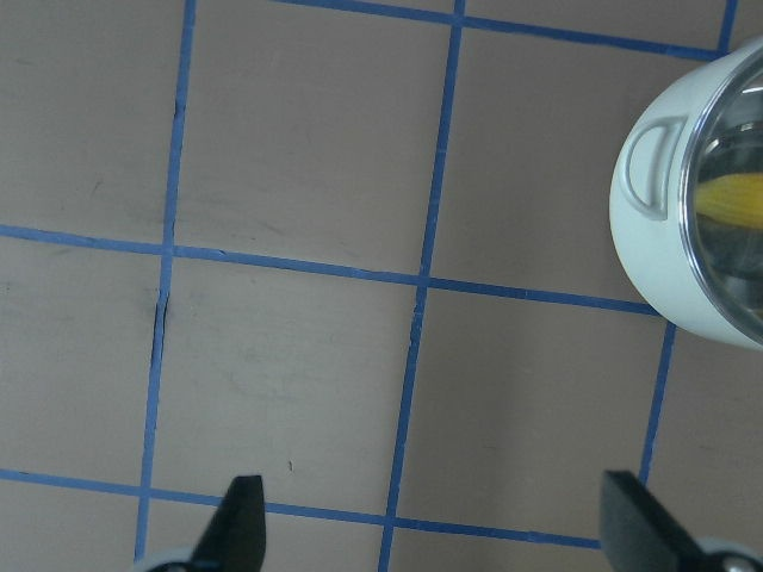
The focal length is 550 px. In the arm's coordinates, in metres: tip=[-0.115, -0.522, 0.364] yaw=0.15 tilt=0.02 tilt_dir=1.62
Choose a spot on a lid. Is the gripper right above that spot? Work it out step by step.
Lid: at (721, 173)
Spot straight below the gripper: (397, 318)
Gap right in the picture ≈ 0.266 m
Gap up in the picture ≈ 0.127 m
Picture right, in the arm's axes = (cos(yaw), sin(yaw)) = (cos(0.15), sin(0.15)) = (0.989, 0.149)
Picture up, in the arm's axes = (-sin(yaw), cos(yaw)) = (-0.149, 0.989)
Move = gap right × picture right + gap up × picture up = 0.266 × (0.989, 0.149) + 0.127 × (-0.149, 0.989) = (0.244, 0.165) m
Goal = tip + move = (-0.115, -0.522) + (0.244, 0.165) = (0.129, -0.357) m
Distance to move = √(0.244² + 0.165²) = 0.295 m
Lined up (within 0.02 m)? 0.295 ≥ 0.02, so no
